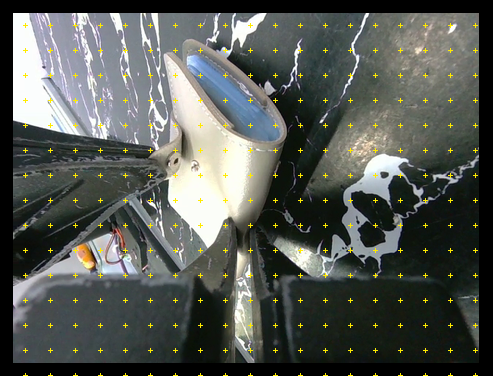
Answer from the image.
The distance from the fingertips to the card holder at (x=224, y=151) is 2.1 in.
